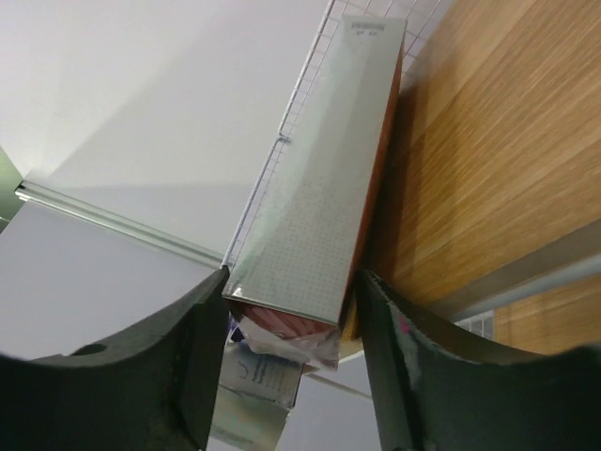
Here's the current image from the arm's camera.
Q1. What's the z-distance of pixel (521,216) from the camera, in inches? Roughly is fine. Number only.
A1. 4

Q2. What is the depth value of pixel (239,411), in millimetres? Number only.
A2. 199

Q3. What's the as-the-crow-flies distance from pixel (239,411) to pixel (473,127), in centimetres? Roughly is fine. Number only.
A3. 18

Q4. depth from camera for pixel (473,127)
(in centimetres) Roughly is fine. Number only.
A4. 13

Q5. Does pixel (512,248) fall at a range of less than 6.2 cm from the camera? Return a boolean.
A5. False

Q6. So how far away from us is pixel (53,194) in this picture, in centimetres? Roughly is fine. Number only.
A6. 74

